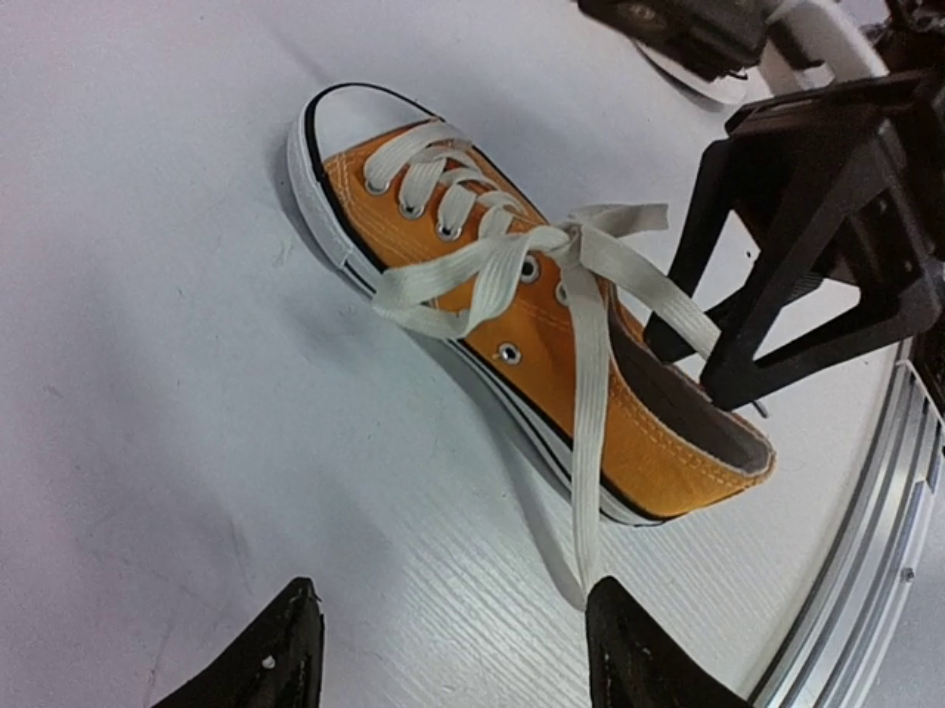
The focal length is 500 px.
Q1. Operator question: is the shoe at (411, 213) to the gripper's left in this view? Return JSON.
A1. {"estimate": true}

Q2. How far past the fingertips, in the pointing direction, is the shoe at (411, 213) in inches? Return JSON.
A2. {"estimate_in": 5.0}

